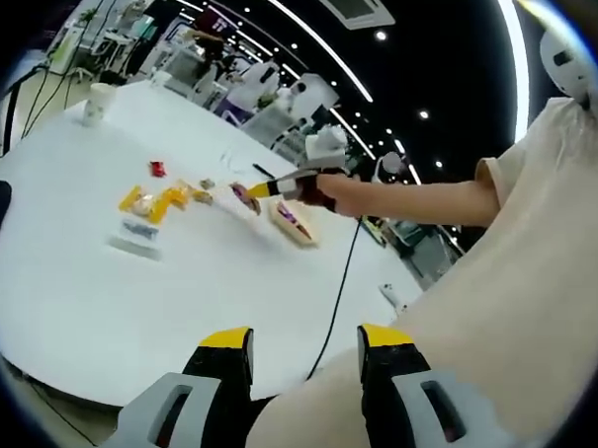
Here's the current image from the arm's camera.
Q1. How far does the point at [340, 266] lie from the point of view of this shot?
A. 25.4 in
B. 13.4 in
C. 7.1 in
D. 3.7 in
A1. A

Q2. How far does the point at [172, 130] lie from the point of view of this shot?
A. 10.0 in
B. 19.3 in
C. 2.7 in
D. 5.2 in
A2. B

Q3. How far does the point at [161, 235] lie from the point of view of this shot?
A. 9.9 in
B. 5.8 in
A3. A

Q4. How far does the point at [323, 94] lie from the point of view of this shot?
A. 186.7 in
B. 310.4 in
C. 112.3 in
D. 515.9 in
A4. A

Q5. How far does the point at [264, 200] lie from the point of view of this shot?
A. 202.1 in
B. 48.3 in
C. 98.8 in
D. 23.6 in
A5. D

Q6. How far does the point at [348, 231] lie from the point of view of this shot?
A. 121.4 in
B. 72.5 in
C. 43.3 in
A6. C

